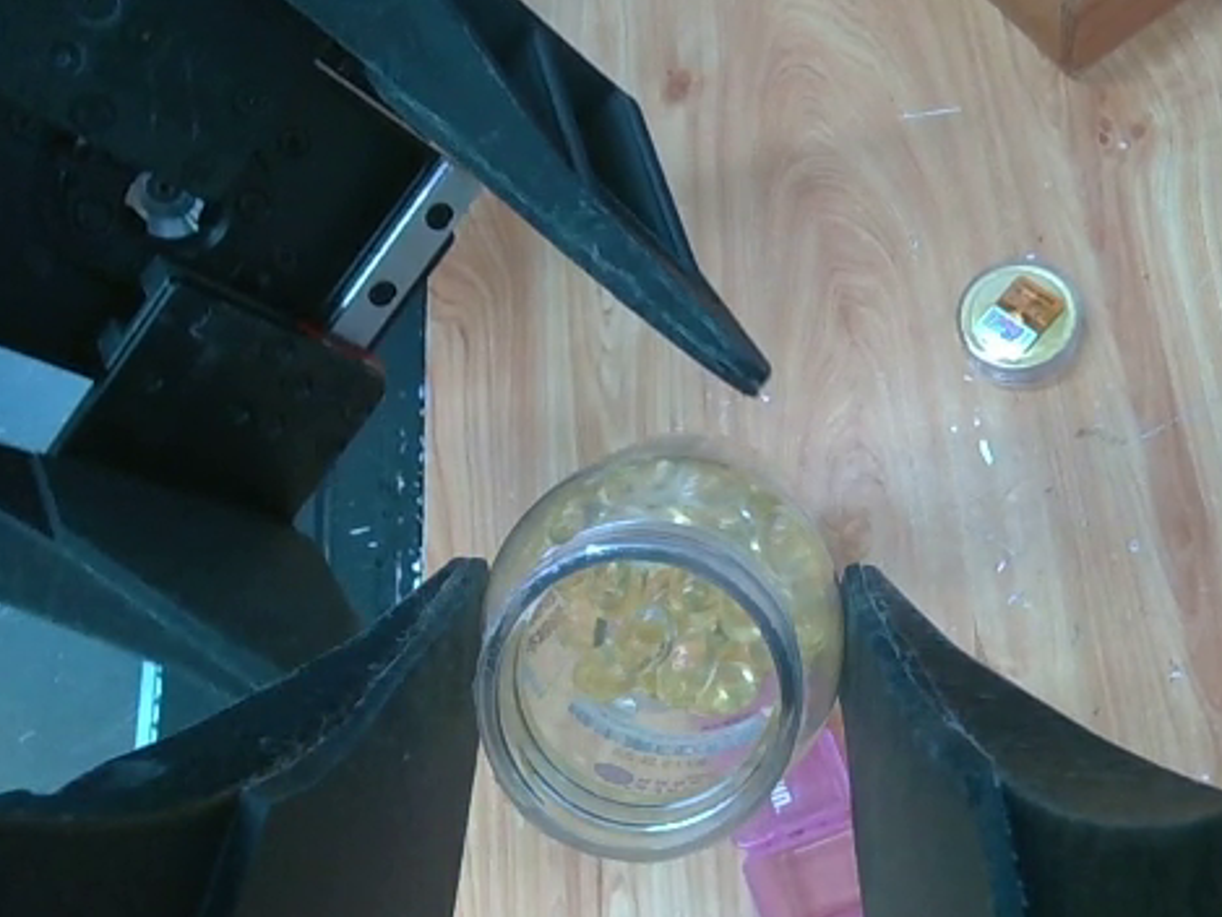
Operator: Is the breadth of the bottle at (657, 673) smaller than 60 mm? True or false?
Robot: True
